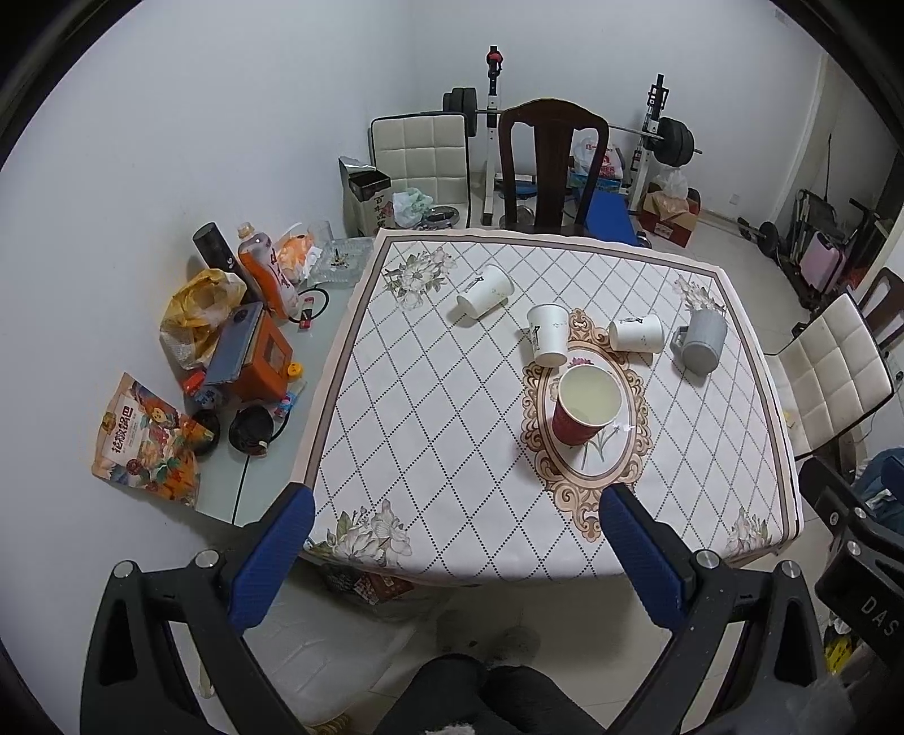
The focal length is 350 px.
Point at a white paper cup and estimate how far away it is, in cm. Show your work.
Pixel: (547, 342)
Endpoints: (547, 303), (550, 367)
Size in pixels = sqrt((550 - 547)^2 + (367 - 303)^2) = 64 px
Physical size ≈ 10.4 cm
Distance from the camera = focal length * physical size / size in pixels = 350 * 10.4 / 64 = 56.9 cm
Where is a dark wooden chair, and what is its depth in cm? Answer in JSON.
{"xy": [551, 164], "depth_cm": 109.6}
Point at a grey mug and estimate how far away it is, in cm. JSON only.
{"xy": [702, 341], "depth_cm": 49.0}
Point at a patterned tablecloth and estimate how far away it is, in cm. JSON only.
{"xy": [430, 407], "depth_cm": 53.9}
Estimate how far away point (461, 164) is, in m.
1.234
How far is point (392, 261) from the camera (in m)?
0.726
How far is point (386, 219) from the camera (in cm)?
115.8
